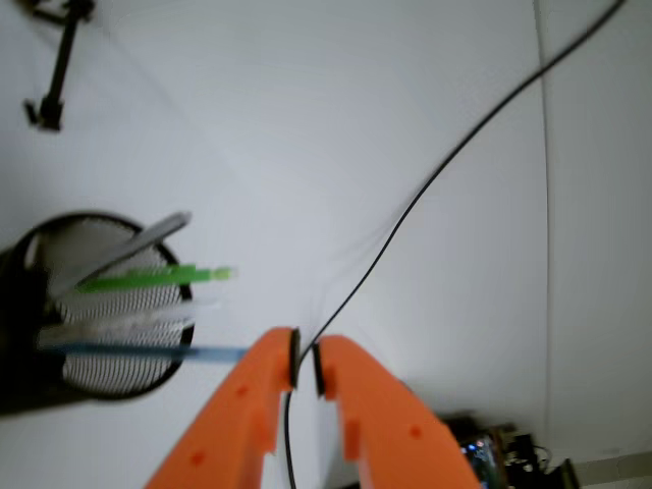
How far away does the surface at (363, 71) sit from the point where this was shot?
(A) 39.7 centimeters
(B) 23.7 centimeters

A

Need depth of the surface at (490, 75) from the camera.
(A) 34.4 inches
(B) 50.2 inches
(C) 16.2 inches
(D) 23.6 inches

C

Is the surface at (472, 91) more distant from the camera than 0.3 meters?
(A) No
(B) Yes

B

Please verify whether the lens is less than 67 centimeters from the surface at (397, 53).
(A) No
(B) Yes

B

